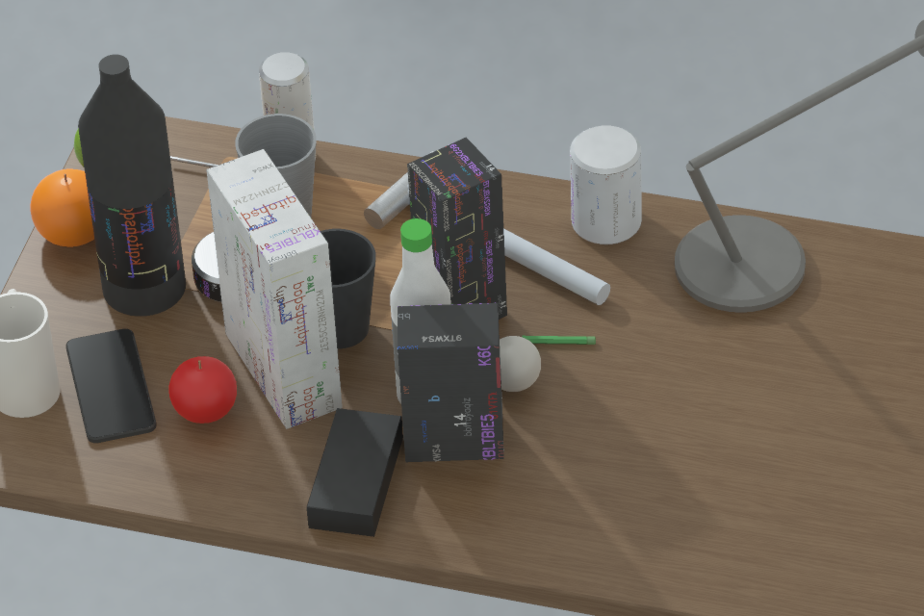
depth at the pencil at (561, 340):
383 centimeters
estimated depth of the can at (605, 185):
387 centimeters
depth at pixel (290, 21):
548 centimeters
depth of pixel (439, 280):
368 centimeters
